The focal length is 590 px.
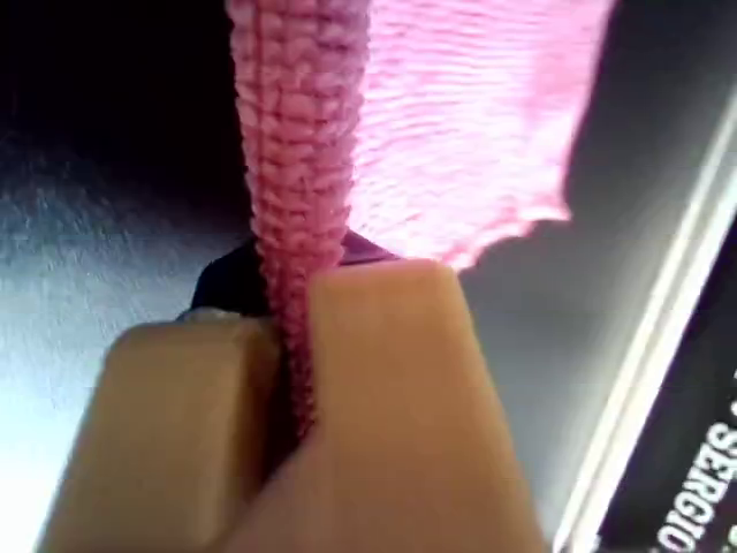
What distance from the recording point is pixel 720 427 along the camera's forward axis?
455 mm

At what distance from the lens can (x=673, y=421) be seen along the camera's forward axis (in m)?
0.48

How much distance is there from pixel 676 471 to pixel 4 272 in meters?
0.50

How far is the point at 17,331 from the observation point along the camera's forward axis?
0.16 metres

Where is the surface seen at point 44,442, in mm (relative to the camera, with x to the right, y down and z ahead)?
(-99, 43, 173)

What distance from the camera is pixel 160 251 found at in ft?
0.56

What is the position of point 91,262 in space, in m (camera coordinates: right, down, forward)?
(-0.079, -0.010, 0.162)

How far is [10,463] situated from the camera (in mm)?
169

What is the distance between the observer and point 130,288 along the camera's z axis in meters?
0.17

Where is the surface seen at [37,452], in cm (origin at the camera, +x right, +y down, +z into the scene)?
(-10.0, 4.6, 17.3)

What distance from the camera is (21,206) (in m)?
0.15

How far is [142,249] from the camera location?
0.17 meters

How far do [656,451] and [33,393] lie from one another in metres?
0.47

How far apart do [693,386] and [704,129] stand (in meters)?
0.21

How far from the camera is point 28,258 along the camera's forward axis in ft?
0.50
